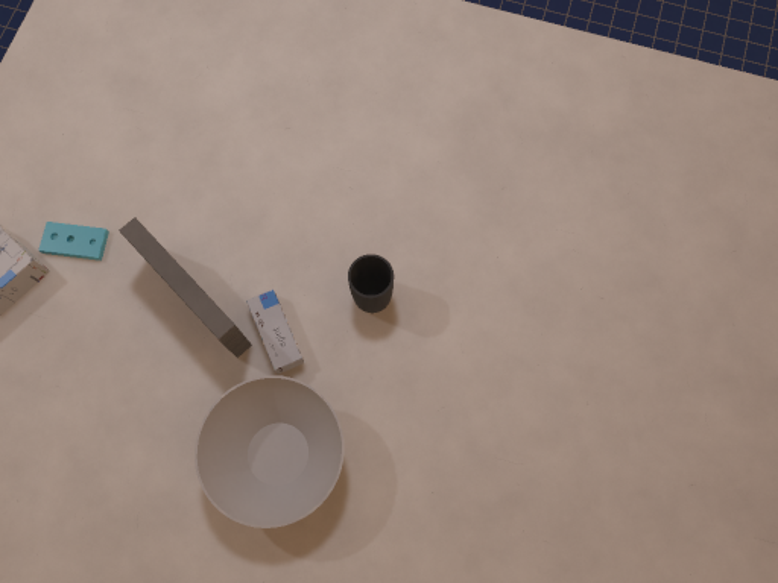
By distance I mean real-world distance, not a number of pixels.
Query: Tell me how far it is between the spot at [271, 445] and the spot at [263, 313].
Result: ~12 centimetres
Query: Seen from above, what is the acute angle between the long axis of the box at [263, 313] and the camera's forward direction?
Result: ~24 deg
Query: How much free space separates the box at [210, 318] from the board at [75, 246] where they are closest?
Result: ~4 centimetres
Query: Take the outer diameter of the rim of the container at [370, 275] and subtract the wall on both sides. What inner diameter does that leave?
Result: ~4 centimetres
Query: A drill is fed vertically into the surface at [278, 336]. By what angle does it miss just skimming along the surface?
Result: ~90 deg
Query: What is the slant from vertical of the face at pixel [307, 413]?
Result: ~36 deg
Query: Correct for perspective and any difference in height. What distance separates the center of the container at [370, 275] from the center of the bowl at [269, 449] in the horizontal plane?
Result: ~18 centimetres
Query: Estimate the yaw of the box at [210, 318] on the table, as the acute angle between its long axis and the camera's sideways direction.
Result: ~46 deg
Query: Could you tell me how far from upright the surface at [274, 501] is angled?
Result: ~36 deg
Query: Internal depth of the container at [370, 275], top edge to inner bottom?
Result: ~5 centimetres
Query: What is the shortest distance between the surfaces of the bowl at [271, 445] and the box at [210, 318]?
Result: ~4 centimetres
